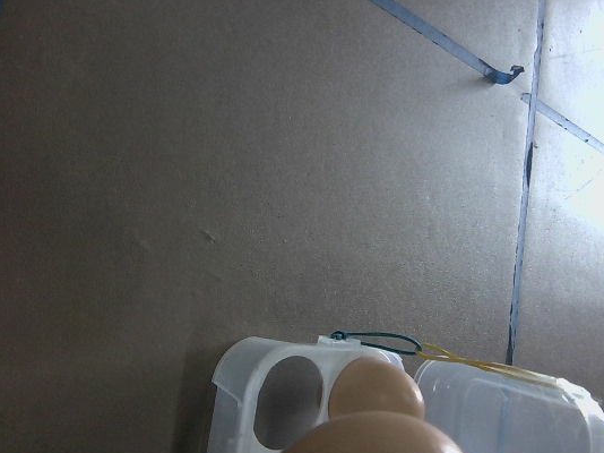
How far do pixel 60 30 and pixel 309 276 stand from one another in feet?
0.540

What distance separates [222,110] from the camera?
25.5 cm

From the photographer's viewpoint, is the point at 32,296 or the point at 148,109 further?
the point at 148,109

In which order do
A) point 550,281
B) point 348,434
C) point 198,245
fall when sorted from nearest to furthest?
point 348,434
point 198,245
point 550,281

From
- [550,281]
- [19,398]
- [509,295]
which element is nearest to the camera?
[19,398]

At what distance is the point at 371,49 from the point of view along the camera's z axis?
319 mm

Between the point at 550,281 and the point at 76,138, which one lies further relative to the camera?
the point at 550,281

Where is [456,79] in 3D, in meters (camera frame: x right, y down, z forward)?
(0.111, -0.106, 0.374)

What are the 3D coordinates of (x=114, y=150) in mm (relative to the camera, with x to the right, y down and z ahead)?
(-78, -32, 223)

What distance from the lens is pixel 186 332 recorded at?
244 millimetres

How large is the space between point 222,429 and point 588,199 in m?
0.443

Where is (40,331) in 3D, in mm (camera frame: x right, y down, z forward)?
(-100, 40, 206)

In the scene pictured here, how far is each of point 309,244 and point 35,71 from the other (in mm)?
152

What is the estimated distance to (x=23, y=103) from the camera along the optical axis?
0.201 m

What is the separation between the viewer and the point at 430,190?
356 millimetres

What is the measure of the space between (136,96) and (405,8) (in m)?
0.197

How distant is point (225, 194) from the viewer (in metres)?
0.256

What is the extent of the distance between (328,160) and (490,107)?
0.178m

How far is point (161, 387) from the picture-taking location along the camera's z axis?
0.236 m

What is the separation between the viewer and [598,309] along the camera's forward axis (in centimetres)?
53.3

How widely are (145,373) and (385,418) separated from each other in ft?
0.393

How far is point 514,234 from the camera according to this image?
1.399 ft
